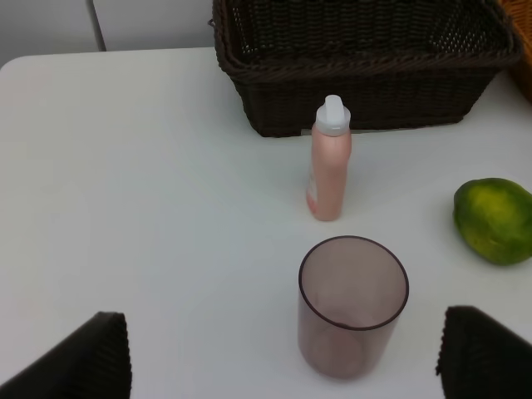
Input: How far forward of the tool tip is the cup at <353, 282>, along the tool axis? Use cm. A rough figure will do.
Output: 21 cm.
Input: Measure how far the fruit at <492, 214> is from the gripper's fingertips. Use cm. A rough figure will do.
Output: 34 cm.
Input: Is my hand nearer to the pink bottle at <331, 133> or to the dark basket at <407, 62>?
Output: The pink bottle.
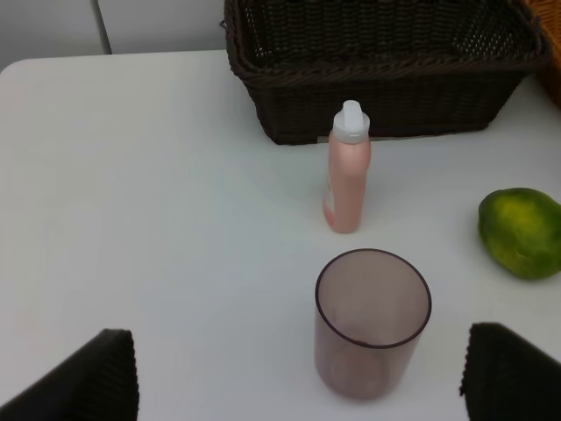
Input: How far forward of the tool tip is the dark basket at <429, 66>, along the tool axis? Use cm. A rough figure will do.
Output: 38 cm.
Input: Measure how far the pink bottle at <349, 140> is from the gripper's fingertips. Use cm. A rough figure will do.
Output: 30 cm.
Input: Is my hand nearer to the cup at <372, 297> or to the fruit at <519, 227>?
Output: The cup.
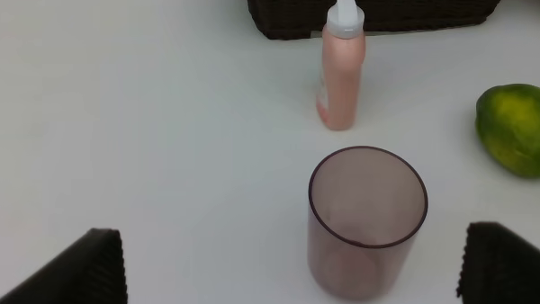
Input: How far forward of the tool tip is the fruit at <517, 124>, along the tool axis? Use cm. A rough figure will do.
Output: 27 cm.
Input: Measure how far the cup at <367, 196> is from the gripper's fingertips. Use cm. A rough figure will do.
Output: 25 cm.
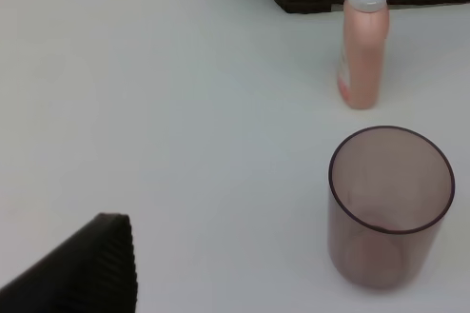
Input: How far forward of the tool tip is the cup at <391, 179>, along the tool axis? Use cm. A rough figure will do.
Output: 21 cm.
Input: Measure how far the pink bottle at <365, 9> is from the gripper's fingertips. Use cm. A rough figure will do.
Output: 30 cm.
